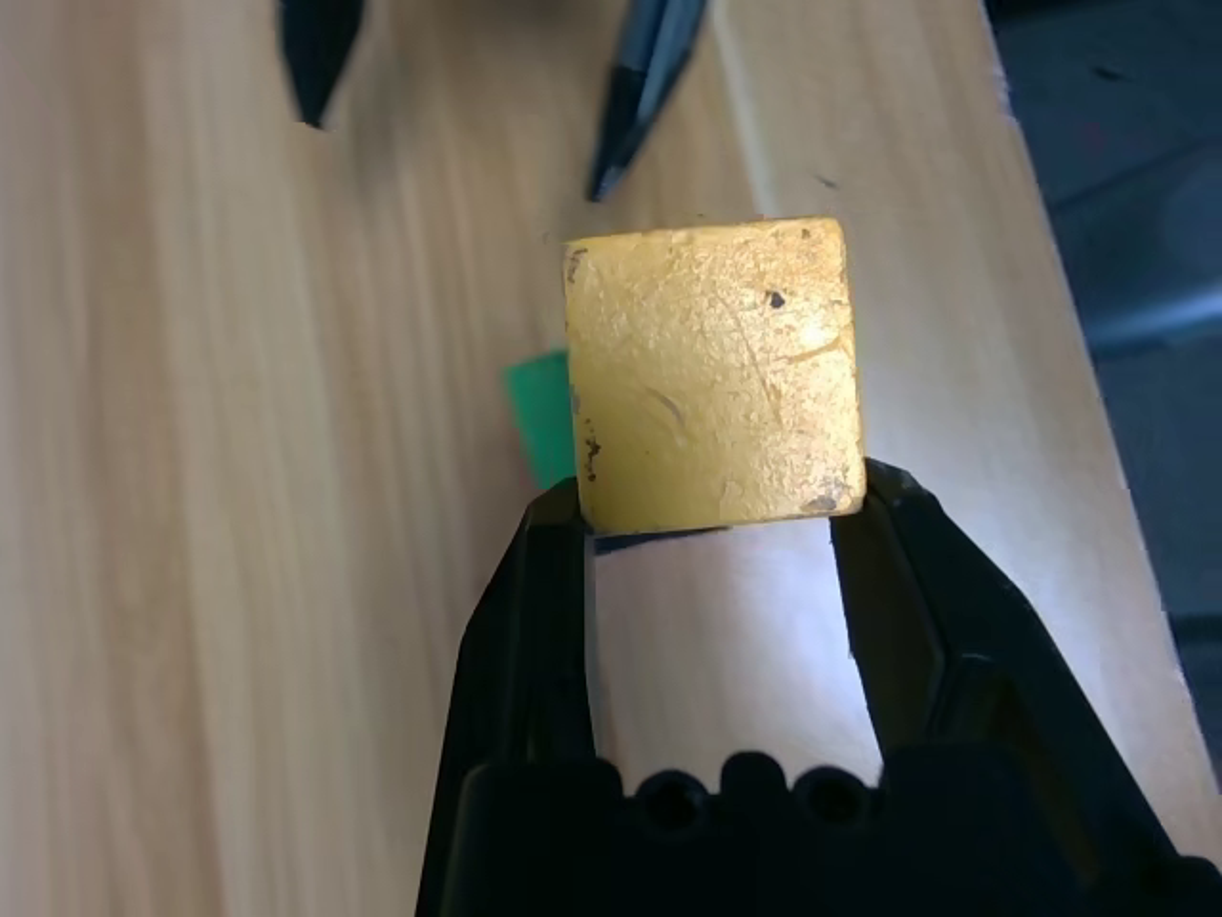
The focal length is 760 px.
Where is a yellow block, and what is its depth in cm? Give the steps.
Location: (718, 373)
Edge pixels: (702, 230), (725, 523)
Size in the image = sqrt((725 - 702)^2 + (523 - 230)^2) = 294 px
Physical size ≈ 3.8 cm
Depth = focal length * physical size / size in the image = 760 * 3.8 / 294 = 9.8 cm
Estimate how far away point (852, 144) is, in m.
0.26
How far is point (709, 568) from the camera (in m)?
0.24
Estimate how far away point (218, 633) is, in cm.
25.7
